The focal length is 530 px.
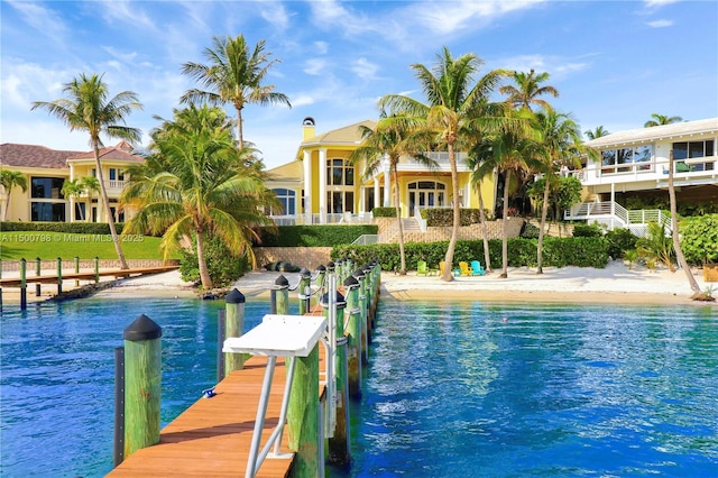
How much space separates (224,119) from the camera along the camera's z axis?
40.7 metres

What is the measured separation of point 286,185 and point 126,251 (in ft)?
43.3

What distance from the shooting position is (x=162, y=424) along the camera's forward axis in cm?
840

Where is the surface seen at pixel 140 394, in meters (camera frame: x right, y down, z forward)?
(-1.87, 1.33, 4.54)

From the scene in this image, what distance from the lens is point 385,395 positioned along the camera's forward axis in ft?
32.4

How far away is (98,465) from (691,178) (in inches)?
1479

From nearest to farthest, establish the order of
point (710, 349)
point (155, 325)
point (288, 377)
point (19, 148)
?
point (288, 377) < point (155, 325) < point (710, 349) < point (19, 148)

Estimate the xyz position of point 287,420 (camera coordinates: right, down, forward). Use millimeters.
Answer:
(-641, 1631, 4766)

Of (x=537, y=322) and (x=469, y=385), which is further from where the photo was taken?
(x=537, y=322)

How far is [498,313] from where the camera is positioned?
1939 cm

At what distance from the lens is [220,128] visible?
35.7m

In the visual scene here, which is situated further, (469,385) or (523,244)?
(523,244)

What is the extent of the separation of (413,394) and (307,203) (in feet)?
96.0

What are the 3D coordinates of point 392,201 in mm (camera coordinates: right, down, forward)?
(2496, -2835, 39938)

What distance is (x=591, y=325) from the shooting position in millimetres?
17016

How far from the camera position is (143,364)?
178 inches

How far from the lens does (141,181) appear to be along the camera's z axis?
1024 inches

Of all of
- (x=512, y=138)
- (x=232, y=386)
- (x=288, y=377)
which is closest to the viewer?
(x=288, y=377)

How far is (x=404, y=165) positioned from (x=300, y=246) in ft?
30.0

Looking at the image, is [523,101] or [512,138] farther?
[523,101]

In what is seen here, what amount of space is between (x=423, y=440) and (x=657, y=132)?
3686cm

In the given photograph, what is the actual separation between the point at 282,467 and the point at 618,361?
1068 centimetres

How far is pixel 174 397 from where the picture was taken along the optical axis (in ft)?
31.3
